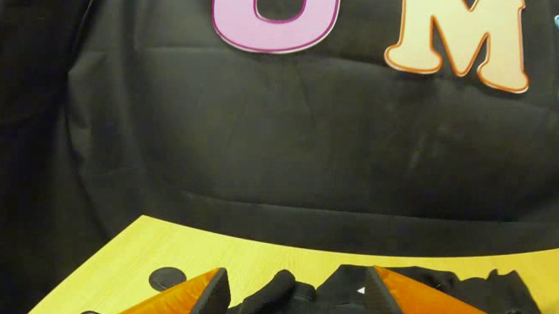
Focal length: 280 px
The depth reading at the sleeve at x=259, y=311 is 9.4 in.
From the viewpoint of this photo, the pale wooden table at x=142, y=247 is 13.1 in away.
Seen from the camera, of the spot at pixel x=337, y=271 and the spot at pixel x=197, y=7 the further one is the spot at pixel x=197, y=7.
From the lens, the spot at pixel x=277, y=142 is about 19.6 in away.
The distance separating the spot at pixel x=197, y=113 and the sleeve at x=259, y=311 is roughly 16.6 in.
